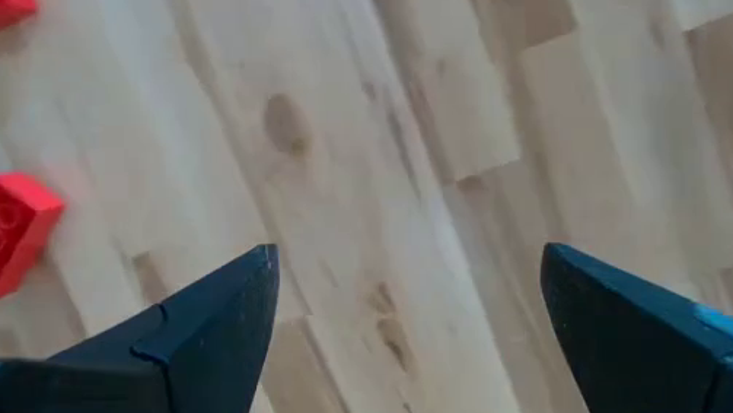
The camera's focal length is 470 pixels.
Measured sideways from the fingers, the position of the red block located at (16,210) is 195 millimeters to the left.
Along where the gripper points, the separation between its tips and the red block located at (16,210) is 126 millimeters.
